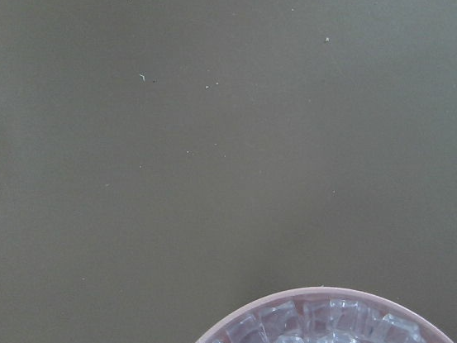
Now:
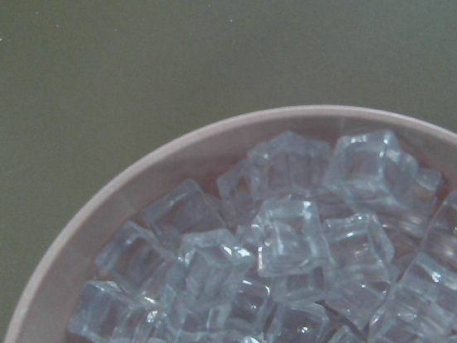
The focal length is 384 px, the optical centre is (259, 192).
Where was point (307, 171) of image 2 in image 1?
[362, 324]
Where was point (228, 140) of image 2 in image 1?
[327, 294]
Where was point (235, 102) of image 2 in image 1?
[319, 244]
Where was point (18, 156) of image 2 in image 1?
[169, 228]
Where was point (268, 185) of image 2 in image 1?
[337, 323]
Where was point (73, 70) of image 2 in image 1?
[224, 186]
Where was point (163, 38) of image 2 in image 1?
[287, 187]
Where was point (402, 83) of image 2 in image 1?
[433, 271]
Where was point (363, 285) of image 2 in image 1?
out of view
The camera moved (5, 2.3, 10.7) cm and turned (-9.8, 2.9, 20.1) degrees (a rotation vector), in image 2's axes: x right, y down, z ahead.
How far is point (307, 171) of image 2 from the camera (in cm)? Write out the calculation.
Same point in image 1: (362, 324)
Lens distortion: small
Without the rotation = (362, 324) rotated by (9.8, -2.9, -20.1) degrees = (365, 217)
Shift in x = 365 - 307 = 58 px
Pixels from centre = 365 - 259 = 106 px
Depth = (focal length * move right - pixels from centre * move ahead) / shift = (384 * 5 - 106 * 10.7) / 58 = (1920 - 1134.2) / 58 = 785.8 / 58 = 13.5 cm
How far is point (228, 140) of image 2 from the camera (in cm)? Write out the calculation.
Same point in image 1: (327, 294)
Lens distortion: small
Without the rotation = (327, 294) rotated by (9.8, -2.9, -20.1) degrees = (325, 202)
Shift in x = 325 - 228 = 97 px
Pixels from centre = 325 - 259 = 66 px
Depth = (focal length * move right - pixels from centre * move ahead) / shift = (384 * 5 - 66 * 10.7) / 97 = (1920 - 706.2) / 97 = 1213.8 / 97 = 12.5 cm
